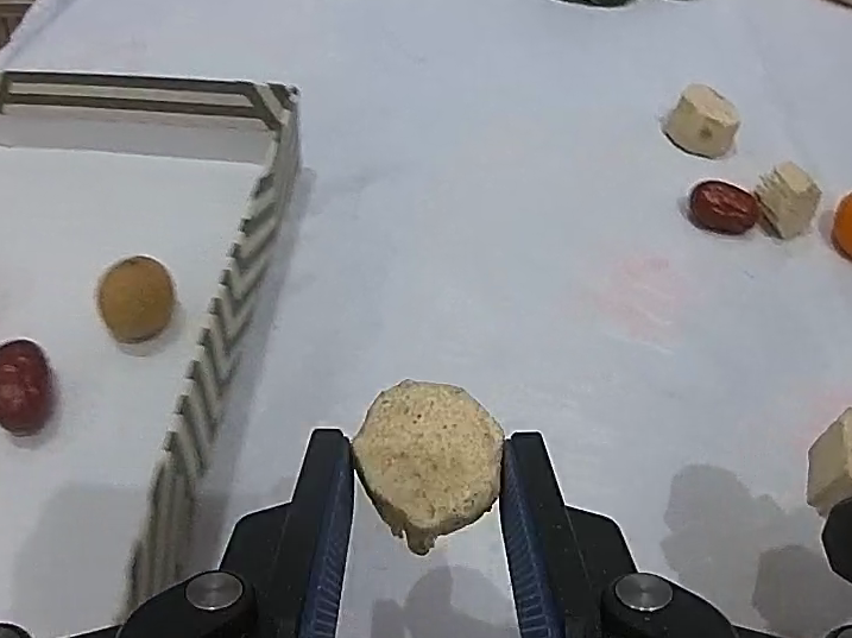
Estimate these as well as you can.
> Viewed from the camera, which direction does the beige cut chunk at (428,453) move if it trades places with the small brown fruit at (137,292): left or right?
Left
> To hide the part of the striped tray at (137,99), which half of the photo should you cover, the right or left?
Left
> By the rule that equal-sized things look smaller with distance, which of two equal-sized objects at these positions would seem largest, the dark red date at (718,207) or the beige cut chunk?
The beige cut chunk
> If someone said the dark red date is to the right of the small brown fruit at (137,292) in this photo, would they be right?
Yes
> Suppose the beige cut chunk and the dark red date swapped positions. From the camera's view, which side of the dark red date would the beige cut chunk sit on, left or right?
Right
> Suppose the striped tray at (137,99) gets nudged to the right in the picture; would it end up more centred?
Yes
